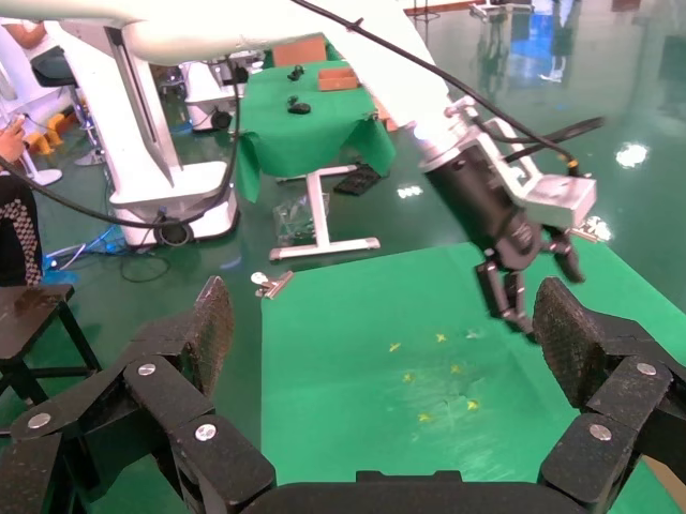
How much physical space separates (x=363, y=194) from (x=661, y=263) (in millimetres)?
1442

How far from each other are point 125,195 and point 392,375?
195.3cm

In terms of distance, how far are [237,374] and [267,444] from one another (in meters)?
1.143

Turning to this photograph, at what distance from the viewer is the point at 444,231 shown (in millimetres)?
2216

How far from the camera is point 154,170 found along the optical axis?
7.257ft

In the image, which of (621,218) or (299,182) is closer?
(621,218)

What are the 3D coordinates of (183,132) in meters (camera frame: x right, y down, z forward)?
(-1.276, -1.001, 3.769)

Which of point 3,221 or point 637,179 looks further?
point 637,179

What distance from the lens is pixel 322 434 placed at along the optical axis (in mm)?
535

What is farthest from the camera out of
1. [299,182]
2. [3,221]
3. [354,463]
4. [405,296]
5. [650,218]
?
[299,182]

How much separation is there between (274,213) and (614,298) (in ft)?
6.604

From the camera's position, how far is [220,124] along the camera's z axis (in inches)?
148.88

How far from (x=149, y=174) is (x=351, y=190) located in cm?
104.4

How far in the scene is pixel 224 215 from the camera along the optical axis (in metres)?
2.345

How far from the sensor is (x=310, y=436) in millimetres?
535

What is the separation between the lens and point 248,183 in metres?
1.819

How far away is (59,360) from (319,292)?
1.390 metres

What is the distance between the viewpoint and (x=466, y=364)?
602mm

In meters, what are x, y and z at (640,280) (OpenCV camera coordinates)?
(0.461, 0.036, 0.711)

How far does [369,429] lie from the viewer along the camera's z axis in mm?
532

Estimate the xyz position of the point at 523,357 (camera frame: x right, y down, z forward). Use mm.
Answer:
(236, 131, 605)

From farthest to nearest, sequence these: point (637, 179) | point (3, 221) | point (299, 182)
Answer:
point (299, 182)
point (637, 179)
point (3, 221)

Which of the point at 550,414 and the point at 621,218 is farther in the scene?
the point at 621,218
